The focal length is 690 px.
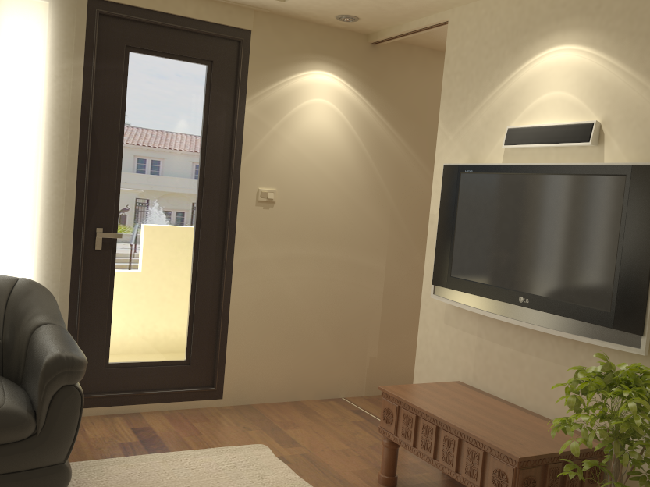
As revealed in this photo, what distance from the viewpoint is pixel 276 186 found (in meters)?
4.63

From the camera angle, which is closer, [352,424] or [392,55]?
[352,424]

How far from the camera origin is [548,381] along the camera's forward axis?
129 inches

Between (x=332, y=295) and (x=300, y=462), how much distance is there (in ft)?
4.73

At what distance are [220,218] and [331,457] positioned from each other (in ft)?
5.43

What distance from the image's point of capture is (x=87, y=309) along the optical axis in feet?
13.6

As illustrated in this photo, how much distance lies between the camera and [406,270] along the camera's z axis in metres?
5.22

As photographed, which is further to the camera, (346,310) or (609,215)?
(346,310)

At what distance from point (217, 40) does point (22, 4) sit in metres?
1.14

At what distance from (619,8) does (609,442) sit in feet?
6.06

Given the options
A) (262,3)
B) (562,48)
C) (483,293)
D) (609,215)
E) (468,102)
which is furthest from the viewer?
(262,3)

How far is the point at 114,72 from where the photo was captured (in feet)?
13.4

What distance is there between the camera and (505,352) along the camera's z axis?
354cm

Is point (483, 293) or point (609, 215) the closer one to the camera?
point (609, 215)

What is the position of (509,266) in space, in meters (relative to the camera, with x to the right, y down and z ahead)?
(0.90, 0.11, 3.39)

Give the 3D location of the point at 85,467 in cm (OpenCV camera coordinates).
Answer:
(-119, 111, 343)

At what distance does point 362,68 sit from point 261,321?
74.6 inches

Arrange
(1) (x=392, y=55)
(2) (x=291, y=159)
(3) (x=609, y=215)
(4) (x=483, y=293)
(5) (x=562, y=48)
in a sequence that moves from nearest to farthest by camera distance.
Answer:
(3) (x=609, y=215) < (5) (x=562, y=48) < (4) (x=483, y=293) < (2) (x=291, y=159) < (1) (x=392, y=55)

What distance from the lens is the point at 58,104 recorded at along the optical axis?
154 inches

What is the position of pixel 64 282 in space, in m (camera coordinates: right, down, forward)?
(-1.52, 0.23, 4.03)

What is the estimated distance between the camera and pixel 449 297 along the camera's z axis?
380 cm

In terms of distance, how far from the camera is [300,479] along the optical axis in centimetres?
352

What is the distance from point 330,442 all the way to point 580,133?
224cm
